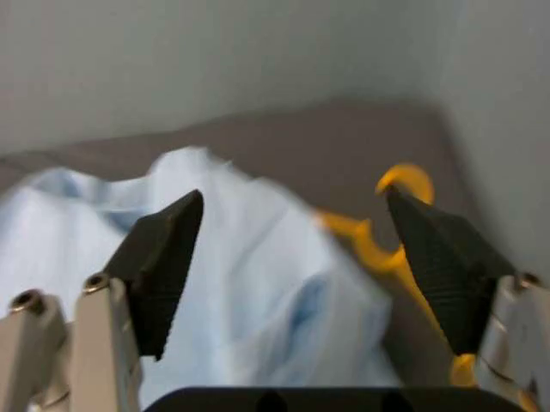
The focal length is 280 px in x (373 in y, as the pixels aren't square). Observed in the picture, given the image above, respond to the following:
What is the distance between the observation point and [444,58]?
16.21 inches

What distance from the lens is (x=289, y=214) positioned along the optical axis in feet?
0.993

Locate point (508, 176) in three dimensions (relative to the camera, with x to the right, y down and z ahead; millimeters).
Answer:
(272, -27, 317)

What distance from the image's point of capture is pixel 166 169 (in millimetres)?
308

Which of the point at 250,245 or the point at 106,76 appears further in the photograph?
the point at 106,76

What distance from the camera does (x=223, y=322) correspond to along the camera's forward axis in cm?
24.6

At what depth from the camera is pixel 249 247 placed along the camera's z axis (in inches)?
10.82

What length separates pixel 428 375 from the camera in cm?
26.3

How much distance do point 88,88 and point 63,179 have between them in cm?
14.3

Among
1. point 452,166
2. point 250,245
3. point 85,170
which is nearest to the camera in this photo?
point 250,245

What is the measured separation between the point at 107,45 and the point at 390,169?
44.6cm

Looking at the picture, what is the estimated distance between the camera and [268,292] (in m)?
0.258

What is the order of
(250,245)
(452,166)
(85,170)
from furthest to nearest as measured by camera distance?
(85,170) > (452,166) > (250,245)

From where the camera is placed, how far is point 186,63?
17.67 inches

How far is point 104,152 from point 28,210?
0.186 m

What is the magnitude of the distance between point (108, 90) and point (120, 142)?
76 millimetres

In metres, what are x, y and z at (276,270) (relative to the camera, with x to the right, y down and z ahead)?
(0.004, 0.046, 0.268)

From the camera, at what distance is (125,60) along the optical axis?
0.445 m

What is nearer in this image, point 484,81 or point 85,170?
point 484,81

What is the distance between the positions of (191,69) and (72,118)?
0.815 feet

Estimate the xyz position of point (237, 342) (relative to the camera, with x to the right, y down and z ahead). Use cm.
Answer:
(-2.9, 8.6, 23.8)

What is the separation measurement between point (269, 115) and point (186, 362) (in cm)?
33.6

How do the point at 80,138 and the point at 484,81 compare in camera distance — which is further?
the point at 80,138
